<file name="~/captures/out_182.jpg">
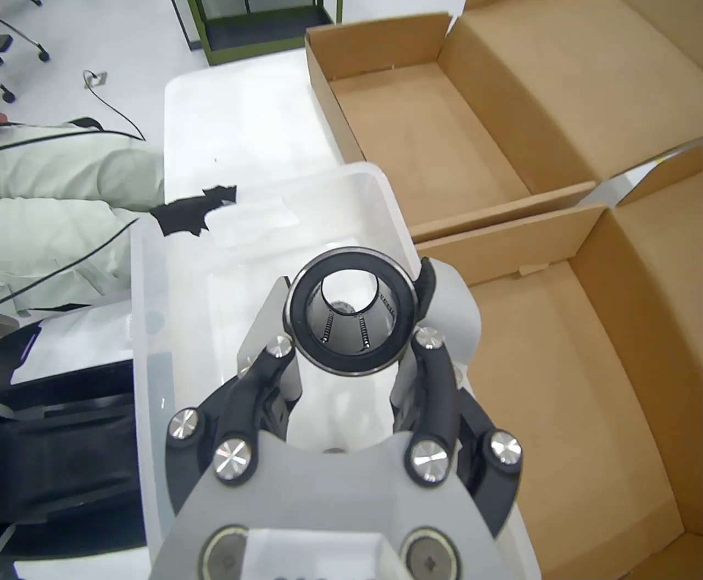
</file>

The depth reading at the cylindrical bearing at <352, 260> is 10.3 cm.
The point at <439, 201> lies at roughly 29.9 cm from the camera.
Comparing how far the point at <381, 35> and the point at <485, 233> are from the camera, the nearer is the point at <485, 233>.
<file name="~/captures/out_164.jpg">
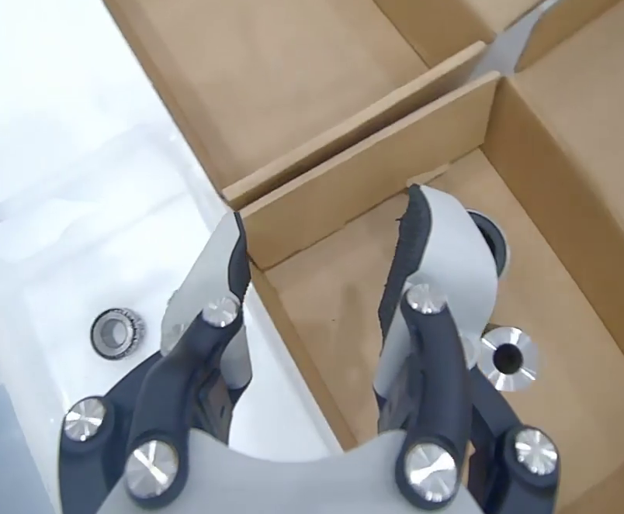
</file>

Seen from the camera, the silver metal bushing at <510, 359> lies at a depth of 22.6 cm.
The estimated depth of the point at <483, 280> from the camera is 9.2 cm.
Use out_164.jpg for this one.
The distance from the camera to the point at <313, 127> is 29.4 cm.
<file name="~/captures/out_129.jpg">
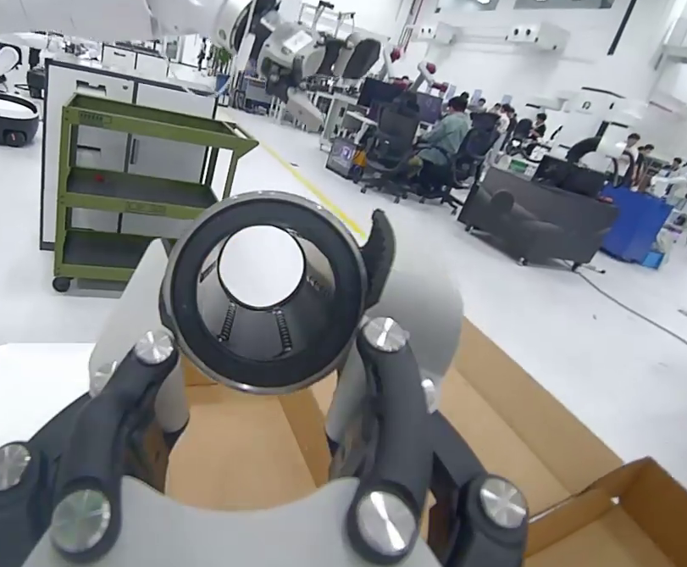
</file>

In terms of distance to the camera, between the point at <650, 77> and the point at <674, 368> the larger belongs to the point at <650, 77>.
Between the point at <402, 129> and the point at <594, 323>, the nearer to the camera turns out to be the point at <594, 323>.
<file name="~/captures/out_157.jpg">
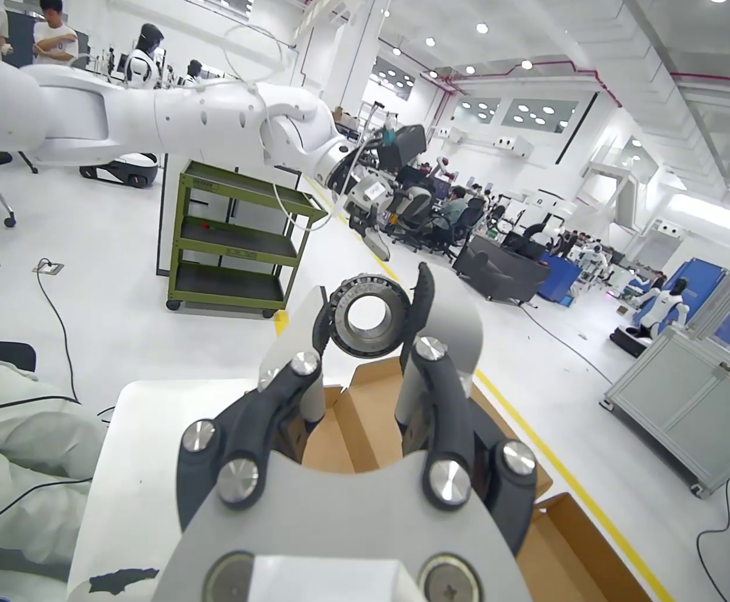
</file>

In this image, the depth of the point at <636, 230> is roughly 485.4 cm.
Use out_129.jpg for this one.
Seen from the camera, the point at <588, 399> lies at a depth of 216.2 cm.
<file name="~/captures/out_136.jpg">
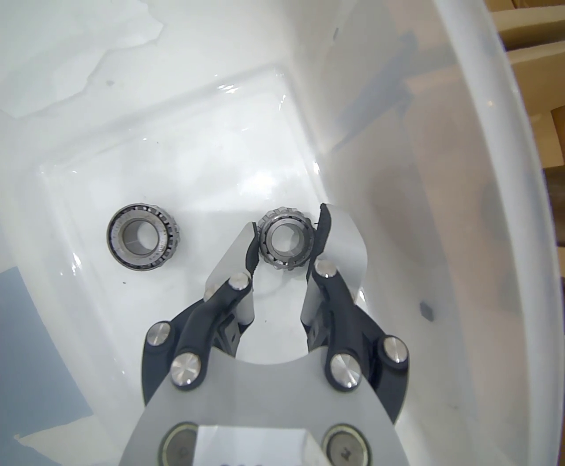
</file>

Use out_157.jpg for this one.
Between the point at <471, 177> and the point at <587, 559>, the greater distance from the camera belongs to the point at <471, 177>.
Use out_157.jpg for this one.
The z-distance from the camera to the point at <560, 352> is 293.9 cm.
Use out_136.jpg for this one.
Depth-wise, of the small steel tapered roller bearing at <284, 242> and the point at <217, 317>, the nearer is the point at <217, 317>.
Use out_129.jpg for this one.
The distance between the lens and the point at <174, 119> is 148.6 cm.
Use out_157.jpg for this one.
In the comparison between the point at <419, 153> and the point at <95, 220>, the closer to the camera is the point at <419, 153>.
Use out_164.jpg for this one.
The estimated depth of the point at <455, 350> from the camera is 7.8 cm.
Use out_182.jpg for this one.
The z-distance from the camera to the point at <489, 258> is 23.5 cm.
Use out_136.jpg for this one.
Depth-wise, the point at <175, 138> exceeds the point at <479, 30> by 8.8 cm.
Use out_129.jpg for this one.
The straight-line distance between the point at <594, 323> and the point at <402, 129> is 222.6 cm.
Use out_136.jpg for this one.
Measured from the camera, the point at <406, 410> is 14.5 cm away.
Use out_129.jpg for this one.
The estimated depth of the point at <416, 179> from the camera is 434.8 cm.
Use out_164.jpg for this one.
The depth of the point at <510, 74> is 22.1 cm.
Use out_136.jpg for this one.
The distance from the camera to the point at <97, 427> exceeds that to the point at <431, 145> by 7.5 cm.
